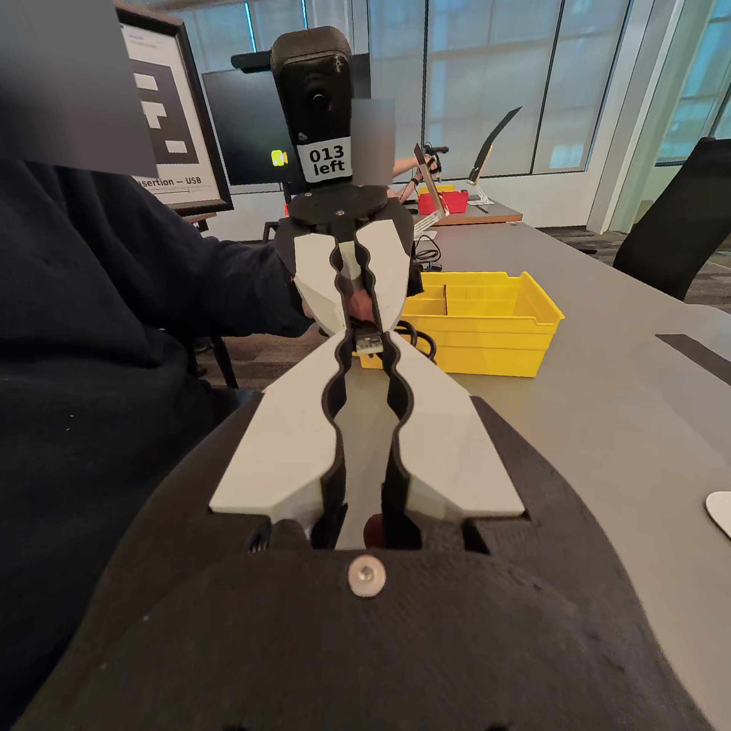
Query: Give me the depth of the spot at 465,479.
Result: 7.0 centimeters
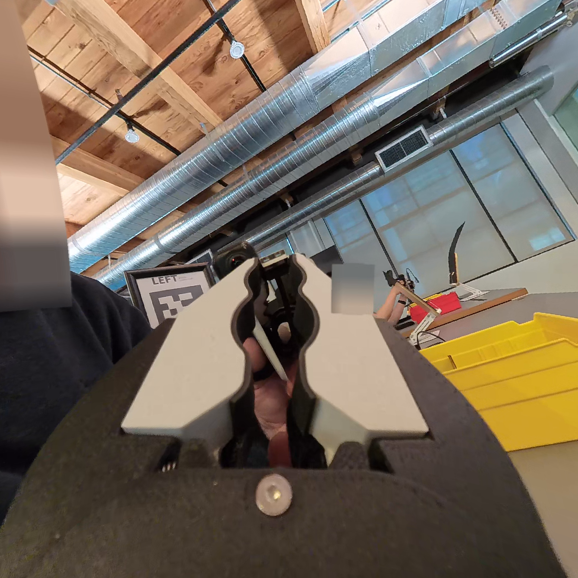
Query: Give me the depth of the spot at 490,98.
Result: 412.1 centimeters
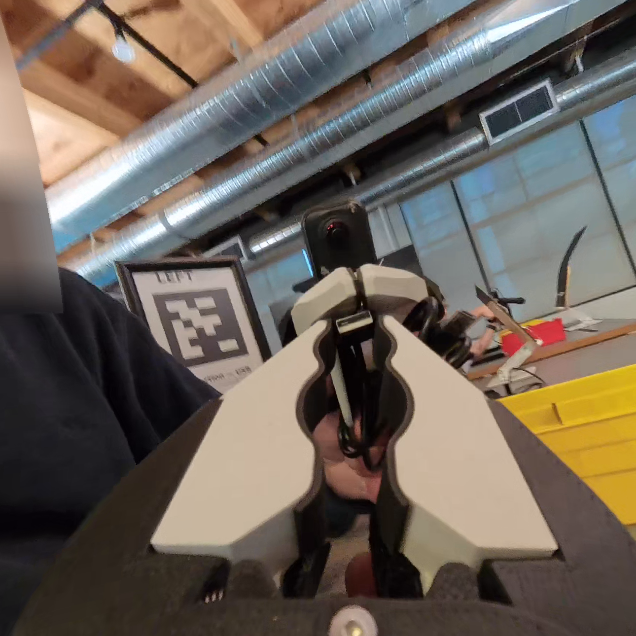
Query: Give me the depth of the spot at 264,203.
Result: 490.4 centimeters
